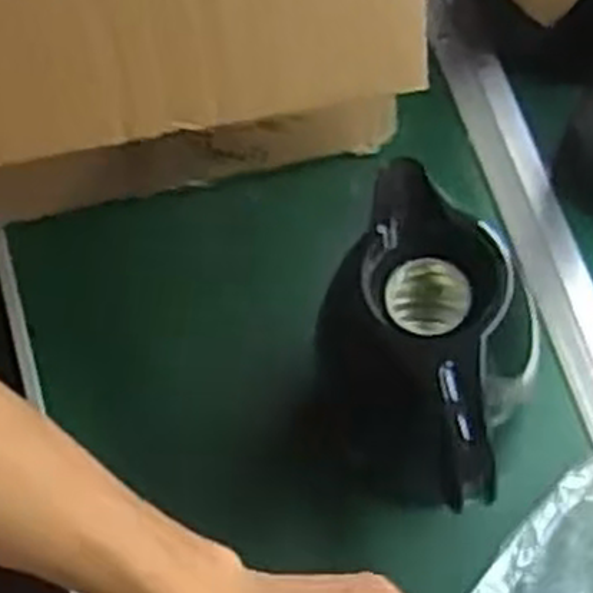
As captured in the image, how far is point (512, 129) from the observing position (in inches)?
31.50

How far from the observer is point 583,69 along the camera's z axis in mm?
769

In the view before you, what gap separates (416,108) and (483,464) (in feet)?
1.042

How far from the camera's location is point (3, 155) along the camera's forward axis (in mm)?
589

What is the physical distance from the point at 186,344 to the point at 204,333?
1.8cm

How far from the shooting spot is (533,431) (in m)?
0.646

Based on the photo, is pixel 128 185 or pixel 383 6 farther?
pixel 128 185

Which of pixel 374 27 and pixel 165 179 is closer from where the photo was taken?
pixel 374 27

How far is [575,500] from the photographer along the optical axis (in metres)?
0.631

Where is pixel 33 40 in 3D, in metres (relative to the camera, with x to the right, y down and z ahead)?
(-0.126, -0.122, 0.555)

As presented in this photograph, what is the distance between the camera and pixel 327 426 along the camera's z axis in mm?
665

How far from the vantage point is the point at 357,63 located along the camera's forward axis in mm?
577

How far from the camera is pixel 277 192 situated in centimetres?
78.0

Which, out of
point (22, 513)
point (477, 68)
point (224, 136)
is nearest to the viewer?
point (22, 513)

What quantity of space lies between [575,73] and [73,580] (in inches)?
19.56

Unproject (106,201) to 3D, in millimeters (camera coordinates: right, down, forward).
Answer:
(-129, -64, 777)

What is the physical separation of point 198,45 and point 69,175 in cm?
21.6

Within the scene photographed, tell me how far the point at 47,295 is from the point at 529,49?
392 millimetres

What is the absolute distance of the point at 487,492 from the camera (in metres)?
0.564

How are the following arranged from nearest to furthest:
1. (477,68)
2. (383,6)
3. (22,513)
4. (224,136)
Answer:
(22,513), (383,6), (224,136), (477,68)

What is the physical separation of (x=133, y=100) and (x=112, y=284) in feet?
0.917

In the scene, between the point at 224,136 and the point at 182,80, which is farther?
the point at 224,136

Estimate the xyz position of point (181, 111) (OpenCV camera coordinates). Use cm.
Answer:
(-5.9, -9.5, 58.8)
